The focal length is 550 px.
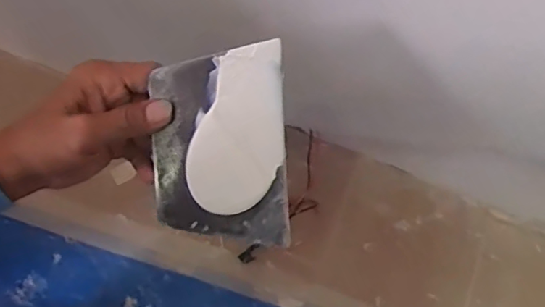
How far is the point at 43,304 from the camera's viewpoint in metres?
0.720

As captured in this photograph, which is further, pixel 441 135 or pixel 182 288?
pixel 182 288

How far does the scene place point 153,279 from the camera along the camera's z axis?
2.434 feet

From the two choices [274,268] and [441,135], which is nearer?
[441,135]

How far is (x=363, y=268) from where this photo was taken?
76.2 cm

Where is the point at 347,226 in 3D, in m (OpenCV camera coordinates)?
(0.106, 0.104, 0.778)

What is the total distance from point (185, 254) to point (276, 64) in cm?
44.4

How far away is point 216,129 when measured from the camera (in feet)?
1.304

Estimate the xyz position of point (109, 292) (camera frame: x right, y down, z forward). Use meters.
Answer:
(-0.218, 0.185, 0.731)

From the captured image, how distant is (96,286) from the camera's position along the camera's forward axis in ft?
2.408

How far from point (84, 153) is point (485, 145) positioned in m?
0.378

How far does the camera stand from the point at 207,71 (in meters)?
0.389

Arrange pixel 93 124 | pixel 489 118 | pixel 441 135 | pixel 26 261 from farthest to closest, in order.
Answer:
pixel 26 261 → pixel 441 135 → pixel 489 118 → pixel 93 124

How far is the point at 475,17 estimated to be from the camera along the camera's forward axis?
0.383 metres

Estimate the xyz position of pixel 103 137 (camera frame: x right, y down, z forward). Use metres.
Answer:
(-0.114, -0.011, 0.371)

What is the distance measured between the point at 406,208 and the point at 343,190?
0.310 feet

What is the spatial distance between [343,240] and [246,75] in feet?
1.444

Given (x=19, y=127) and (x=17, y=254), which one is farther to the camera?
(x=17, y=254)

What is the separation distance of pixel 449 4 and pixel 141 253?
53.8 centimetres

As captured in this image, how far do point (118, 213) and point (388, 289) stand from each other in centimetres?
39.1

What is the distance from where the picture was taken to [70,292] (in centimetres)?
72.9

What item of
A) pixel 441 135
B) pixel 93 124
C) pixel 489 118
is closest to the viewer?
pixel 93 124

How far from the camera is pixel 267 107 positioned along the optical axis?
0.390 m
